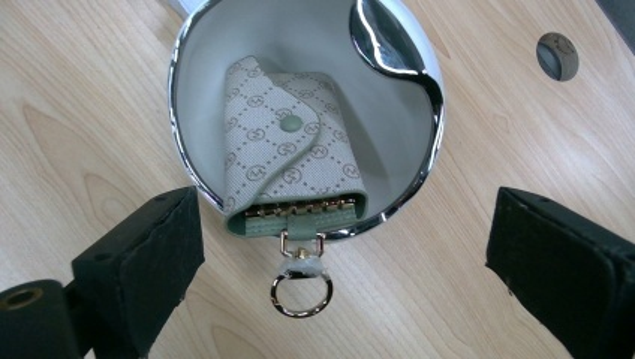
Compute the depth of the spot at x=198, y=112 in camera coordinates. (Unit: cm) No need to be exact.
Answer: 17
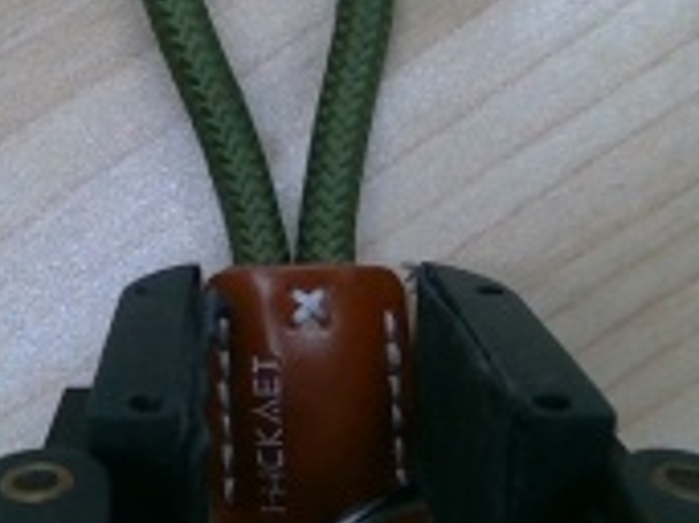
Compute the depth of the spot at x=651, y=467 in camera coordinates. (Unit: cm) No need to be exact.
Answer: 7
